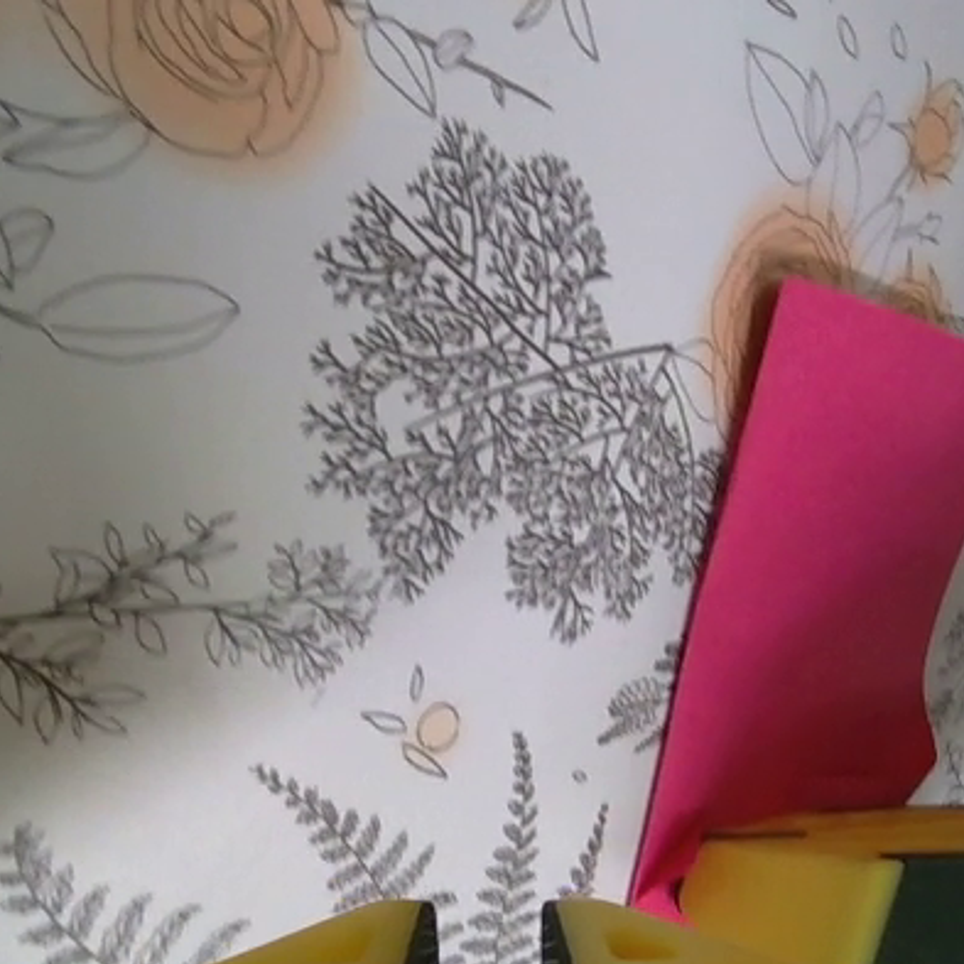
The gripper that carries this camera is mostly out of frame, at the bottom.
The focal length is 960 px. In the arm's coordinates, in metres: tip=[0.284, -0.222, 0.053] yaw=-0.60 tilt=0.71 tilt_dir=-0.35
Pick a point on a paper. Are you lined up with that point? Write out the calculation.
Paper: at (832, 565)
Going straight down, the gripper lands at: (290, 791)
Offset right in the image: about 0.118 m
Offset up in the image: about 0.008 m
Image right, in the arm's axes = (cos(yaw), sin(yaw)) = (cos(-0.60), sin(-0.60)) = (0.825, -0.565)
Image up, in the arm's axes = (-sin(yaw), cos(yaw)) = (0.565, 0.825)
Move = offset right * image right + offset up * image up = 0.118 * (0.825, -0.565) + 0.008 * (0.565, 0.825) = (0.102, -0.060) m
Goal = tip + move = (0.284, -0.222) + (0.102, -0.060) = (0.386, -0.282) m
Distance to move = sqrt(0.102^2 + (-0.060)^2) = 0.118 m
Lined up (within 0.02 m)? 0.118 >= 0.02, so no
